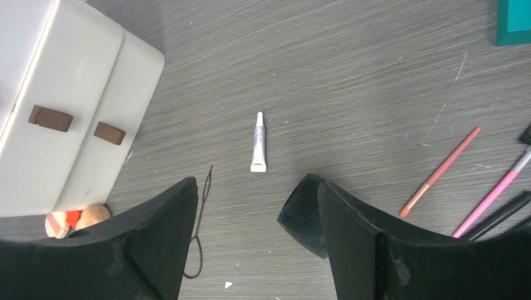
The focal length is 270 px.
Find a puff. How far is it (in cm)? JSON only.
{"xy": [54, 225], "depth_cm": 44.6}
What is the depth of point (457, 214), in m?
0.240
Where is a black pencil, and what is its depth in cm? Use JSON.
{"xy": [500, 215], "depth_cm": 22.2}
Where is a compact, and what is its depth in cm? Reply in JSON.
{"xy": [300, 215], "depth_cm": 27.7}
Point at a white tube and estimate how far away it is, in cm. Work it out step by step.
Position in the image: (258, 142)
Endpoints: (258, 112), (258, 172)
Span in pixels = 172 - 112 = 60 px
Physical span ≈ 7.1 cm
Distance from the camera = focal length · physical span / span in pixels = 270 · 7.1 / 60 = 31.9 cm
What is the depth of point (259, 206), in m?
0.317
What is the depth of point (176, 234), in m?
0.114
